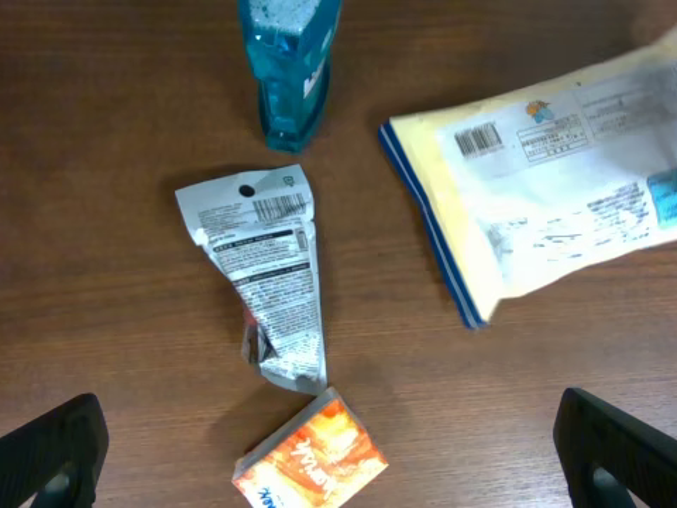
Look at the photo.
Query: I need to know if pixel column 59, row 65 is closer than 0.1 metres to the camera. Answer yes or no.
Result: No.
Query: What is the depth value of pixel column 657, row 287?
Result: About 0.313 metres.
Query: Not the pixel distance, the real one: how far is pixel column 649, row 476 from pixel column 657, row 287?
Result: About 0.299 metres.
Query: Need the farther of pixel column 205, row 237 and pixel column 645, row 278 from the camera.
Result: Pixel column 645, row 278.
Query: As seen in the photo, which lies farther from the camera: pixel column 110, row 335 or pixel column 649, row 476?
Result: Pixel column 110, row 335.
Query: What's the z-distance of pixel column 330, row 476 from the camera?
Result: About 0.252 metres.
